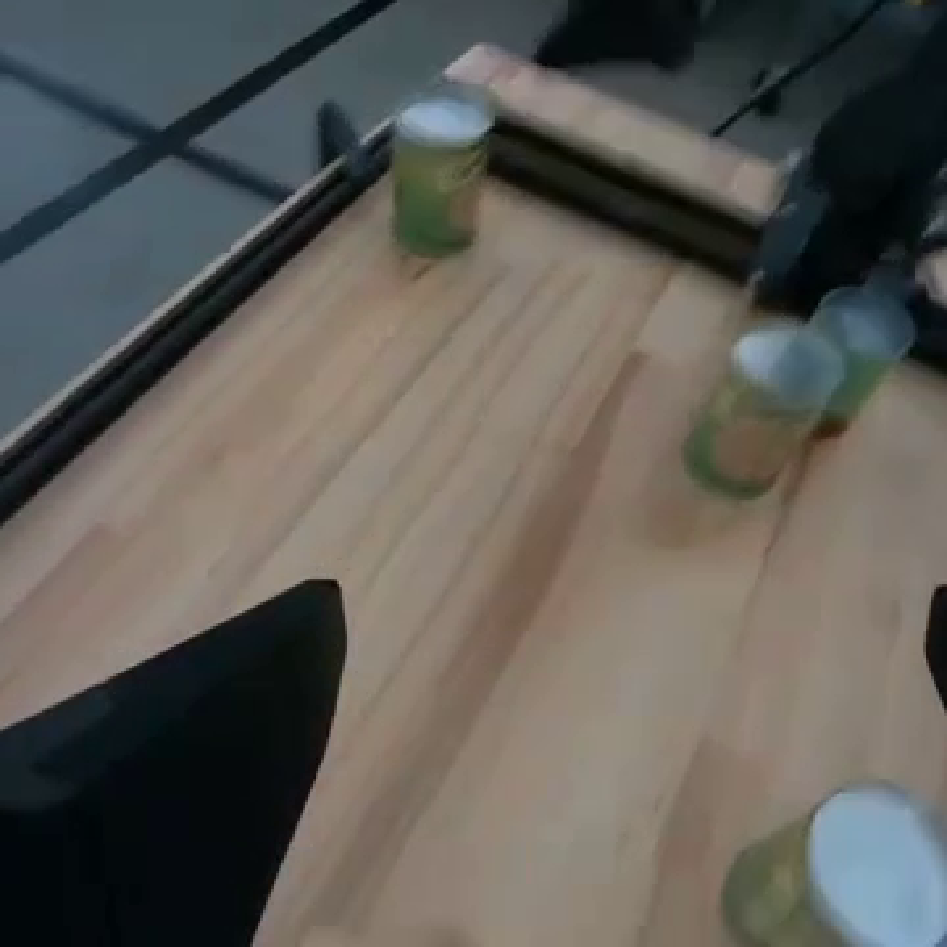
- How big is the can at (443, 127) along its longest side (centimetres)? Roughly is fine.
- I'd say 12 cm.
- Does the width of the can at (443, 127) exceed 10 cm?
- no
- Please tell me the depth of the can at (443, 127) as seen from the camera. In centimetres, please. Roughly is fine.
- That's 58 cm.
